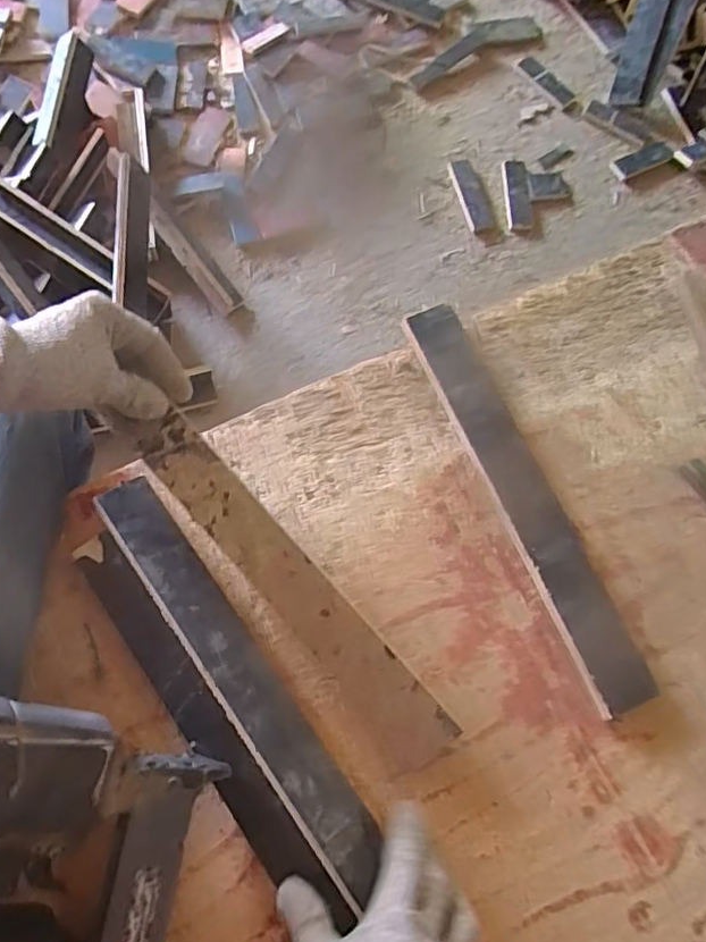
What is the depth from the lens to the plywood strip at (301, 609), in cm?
48.2
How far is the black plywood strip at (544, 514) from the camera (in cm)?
53.4
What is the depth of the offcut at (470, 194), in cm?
135.6
